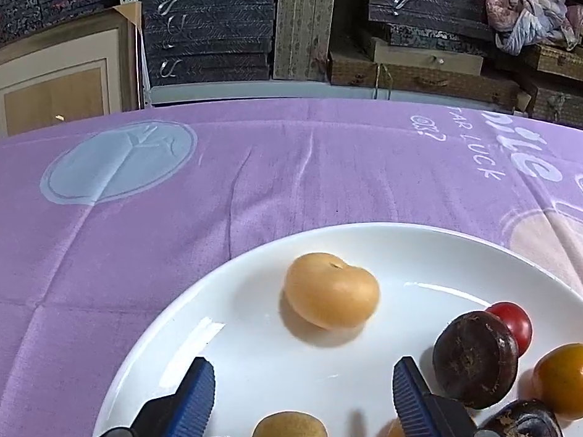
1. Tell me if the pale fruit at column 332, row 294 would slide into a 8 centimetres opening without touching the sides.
yes
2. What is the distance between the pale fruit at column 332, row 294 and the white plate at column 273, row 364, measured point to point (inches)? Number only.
1.7
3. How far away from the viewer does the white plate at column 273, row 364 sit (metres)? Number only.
0.176
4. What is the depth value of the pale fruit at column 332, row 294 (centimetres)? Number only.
16.9
